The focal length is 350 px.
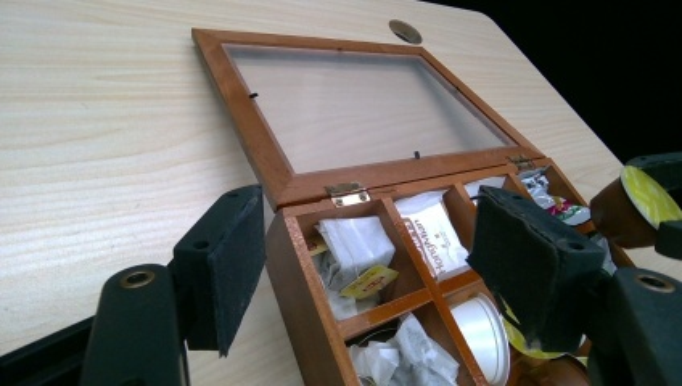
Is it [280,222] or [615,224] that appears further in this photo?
[615,224]

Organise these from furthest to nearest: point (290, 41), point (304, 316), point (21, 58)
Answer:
point (290, 41) > point (21, 58) > point (304, 316)

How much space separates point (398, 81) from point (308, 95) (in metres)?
0.121

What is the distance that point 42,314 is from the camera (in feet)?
0.518

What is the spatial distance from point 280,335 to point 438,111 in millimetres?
282

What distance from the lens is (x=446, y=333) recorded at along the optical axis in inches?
6.89

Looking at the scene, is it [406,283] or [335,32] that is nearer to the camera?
[406,283]

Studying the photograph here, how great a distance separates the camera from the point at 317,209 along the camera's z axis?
18.5 cm

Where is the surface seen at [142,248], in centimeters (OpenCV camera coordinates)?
(-10.8, 3.1, 18.9)

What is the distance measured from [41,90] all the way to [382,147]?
0.796 ft

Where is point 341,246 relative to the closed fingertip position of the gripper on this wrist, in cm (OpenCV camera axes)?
(-0.9, 2.2, 6.9)

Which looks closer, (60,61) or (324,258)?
(324,258)

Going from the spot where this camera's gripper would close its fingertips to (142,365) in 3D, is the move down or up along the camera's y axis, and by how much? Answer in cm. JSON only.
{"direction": "down", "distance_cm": 1.8}

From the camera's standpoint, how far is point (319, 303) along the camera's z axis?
157 millimetres

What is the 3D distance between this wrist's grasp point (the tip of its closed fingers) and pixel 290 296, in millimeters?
92

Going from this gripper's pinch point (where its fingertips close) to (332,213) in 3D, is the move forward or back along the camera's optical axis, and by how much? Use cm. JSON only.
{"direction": "forward", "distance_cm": 8.0}

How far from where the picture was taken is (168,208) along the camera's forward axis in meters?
0.207

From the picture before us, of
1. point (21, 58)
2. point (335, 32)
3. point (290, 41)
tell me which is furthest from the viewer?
point (335, 32)

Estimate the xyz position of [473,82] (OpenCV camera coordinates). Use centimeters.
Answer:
(17.4, -14.2, 45.0)

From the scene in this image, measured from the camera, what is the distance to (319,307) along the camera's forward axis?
0.156 m

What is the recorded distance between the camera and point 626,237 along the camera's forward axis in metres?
0.206

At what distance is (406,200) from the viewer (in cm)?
22.1

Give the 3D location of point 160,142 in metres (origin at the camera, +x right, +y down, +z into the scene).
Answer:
(-0.118, -0.033, 0.229)

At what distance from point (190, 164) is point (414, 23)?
1.276 feet

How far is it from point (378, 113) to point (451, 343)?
222mm

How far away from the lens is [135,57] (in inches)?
10.23

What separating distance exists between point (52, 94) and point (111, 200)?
0.087 m
